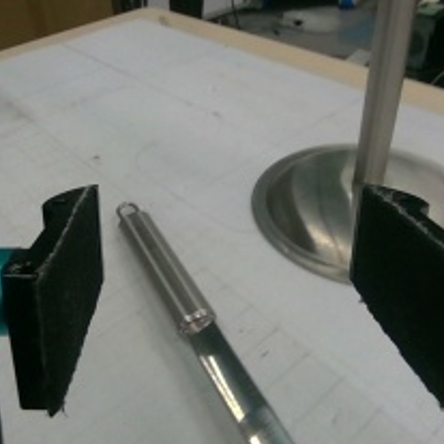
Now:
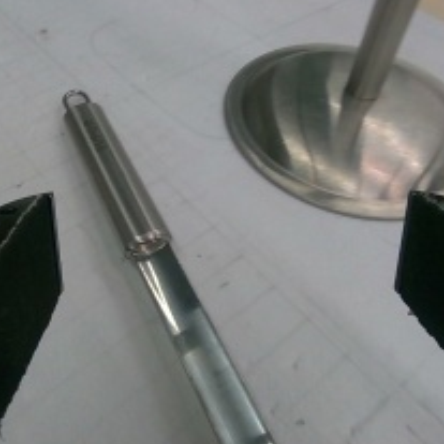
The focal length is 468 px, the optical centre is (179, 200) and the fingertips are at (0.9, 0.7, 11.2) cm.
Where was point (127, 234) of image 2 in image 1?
[178, 316]
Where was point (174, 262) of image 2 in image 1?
[220, 337]
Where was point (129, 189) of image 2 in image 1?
[177, 278]
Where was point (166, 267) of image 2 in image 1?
[213, 339]
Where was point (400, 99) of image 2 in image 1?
[405, 183]
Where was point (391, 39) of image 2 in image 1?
[384, 128]
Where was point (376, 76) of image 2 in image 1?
[377, 163]
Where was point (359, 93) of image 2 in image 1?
[365, 180]
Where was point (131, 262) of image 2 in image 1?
[183, 339]
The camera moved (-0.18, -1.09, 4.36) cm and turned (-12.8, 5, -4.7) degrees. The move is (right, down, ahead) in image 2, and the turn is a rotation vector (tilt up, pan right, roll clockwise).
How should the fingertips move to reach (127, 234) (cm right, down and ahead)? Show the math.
In image 1: (178, 316)
Lens distortion: small
Corrected for the turn = (178, 316) rotated by (12.8, -5, 4.7) degrees = (132, 207)
Parallax in y = 207 - 234 = -27 px
Pixels from centre = 207 - 200 = 7 px
Depth = (focal length * move down - pixels from centre * move ahead) / parallax = (468 * (-1.09) - 7 * 4.36) / (-27) = (-510.12 - 30.52) / (-27) = -540.64 / (-27) = 20.0 cm
Right of the camera = (x - centre x) * depth / focal length = (127 - 179) * 20.0 / 468 = -2.2 cm
Down from the camera = (y - centre y) * depth / focal length = (234 - 200) * 20.0 / 468 = 1.5 cm
From the fingertips = (right, down, depth) - fingertips = (-2.2, 1.5, 20.0) - (0.9, 0.7, 11.2) = (-3.1, 0.8, 8.8) cm
Between the fingers? no
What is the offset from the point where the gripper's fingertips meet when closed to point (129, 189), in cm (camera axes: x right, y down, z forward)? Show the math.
In image 1: (177, 278)
Lens distortion: small
Corrected for the turn = (177, 278) rotated by (12.8, -5, 4.7) degrees = (134, 171)
Parallax in y = 171 - 189 = -18 px
Pixels from centre = 171 - 200 = -29 px
Depth = (focal length * move down - pixels from centre * move ahead) / parallax = (468 * (-1.09) - (-29) * 4.36) / (-18) = (-510.12 - (-126.44)) / (-18) = -383.68 / (-18) = 21.3 cm
Right of the camera = (x - centre x) * depth / focal length = (129 - 179) * 21.3 / 468 = -2.3 cm
Down from the camera = (y - centre y) * depth / focal length = (189 - 200) * 21.3 / 468 = -0.5 cm
From the fingertips = (right, down, depth) - fingertips = (-2.3, -0.5, 21.3) - (0.9, 0.7, 11.2) = (-3.2, -1.2, 10.1) cm
Between the fingers? no
